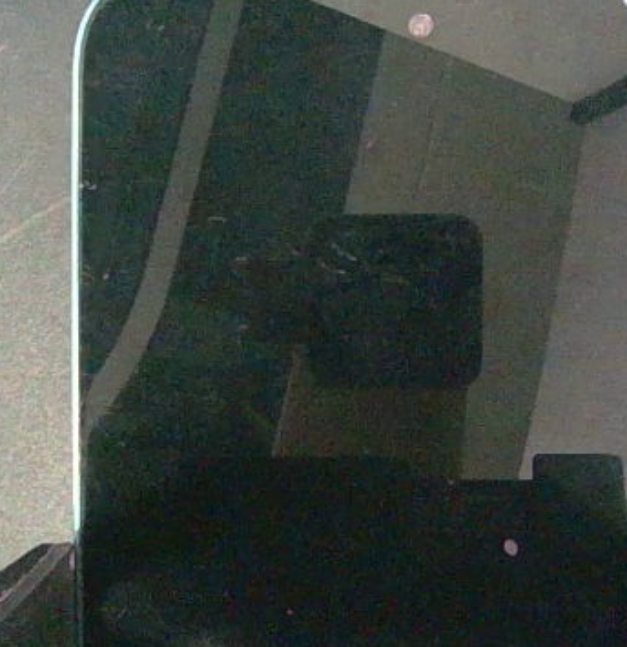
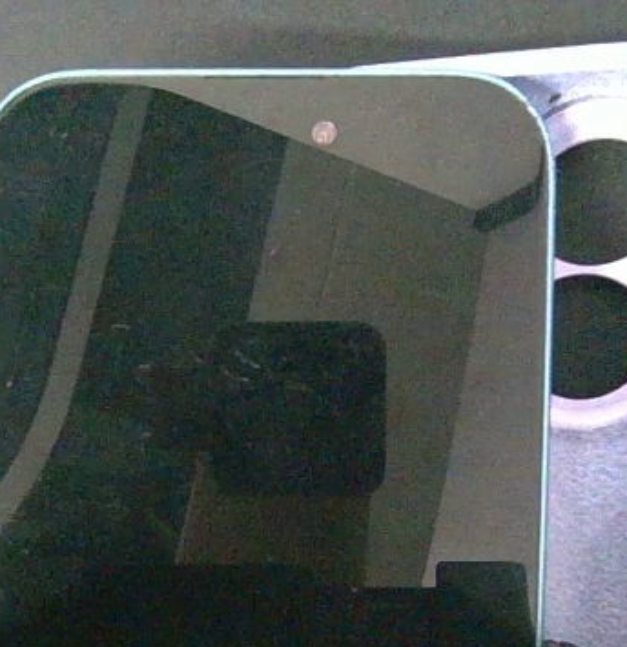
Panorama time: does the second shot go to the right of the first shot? yes
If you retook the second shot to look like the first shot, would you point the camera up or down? down
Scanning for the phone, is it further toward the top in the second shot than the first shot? no
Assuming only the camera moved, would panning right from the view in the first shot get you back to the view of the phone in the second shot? yes
